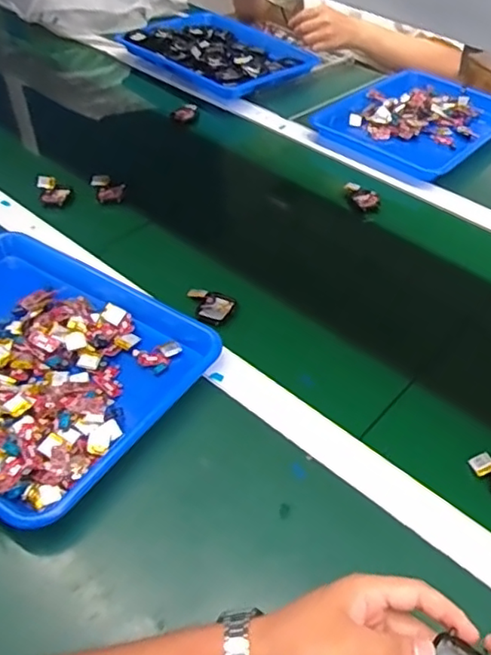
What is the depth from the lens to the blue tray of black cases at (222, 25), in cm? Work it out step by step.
Opposite edges: (115, 36), (320, 62)
Real size across the view ≈ 40.3 cm
Size in pixels = sqrt((320 - 115)^2 + (62 - 36)^2) = 207 px
Focal length ≈ 590 px
Depth = focal length * real size / size in pixels = 590 * 40.3 / 207 = 114.9 cm
